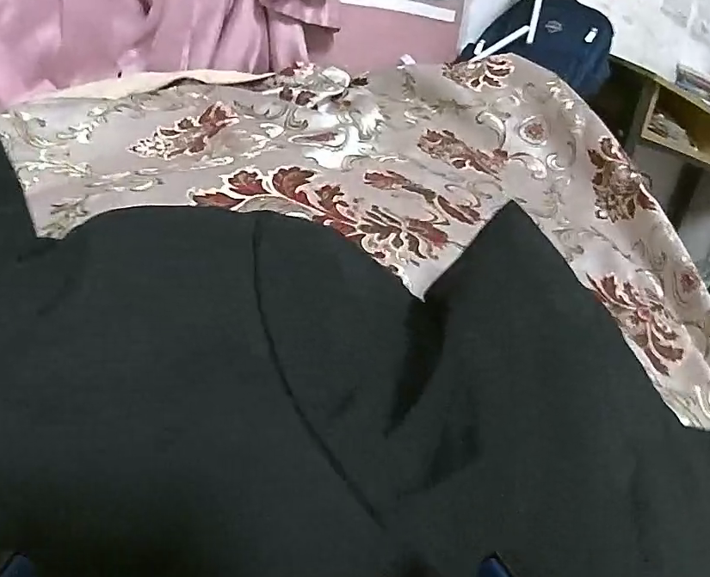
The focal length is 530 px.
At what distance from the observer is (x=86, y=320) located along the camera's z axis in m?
0.18

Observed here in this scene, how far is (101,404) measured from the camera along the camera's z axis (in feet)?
0.50

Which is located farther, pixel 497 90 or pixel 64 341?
pixel 497 90

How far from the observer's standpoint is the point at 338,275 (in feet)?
0.73

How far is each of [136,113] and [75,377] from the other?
588 millimetres

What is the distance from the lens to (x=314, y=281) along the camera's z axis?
216 mm

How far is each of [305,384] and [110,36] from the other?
2.821ft

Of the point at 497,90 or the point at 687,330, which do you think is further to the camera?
the point at 497,90

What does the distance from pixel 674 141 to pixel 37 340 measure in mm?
1359

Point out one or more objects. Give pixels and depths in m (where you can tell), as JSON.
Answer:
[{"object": "large black button-up garment", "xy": [109, 391], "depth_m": 0.155}, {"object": "wooden shelf", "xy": [694, 133]}, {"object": "blue backpack", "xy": [548, 30], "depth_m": 1.010}, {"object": "floral satin cover", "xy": [350, 168]}]

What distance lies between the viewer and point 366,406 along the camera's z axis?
16.9 centimetres

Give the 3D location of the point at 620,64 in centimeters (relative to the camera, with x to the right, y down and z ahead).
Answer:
(57.0, -49.6, 95.2)

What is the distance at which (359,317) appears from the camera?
0.20 m

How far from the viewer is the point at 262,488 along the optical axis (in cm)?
13.7

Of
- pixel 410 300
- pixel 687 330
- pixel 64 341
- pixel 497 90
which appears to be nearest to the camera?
pixel 64 341

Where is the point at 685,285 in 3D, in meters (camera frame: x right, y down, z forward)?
(0.434, -0.030, 0.601)

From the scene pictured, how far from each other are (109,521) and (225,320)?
0.09m

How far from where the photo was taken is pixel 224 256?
0.22m
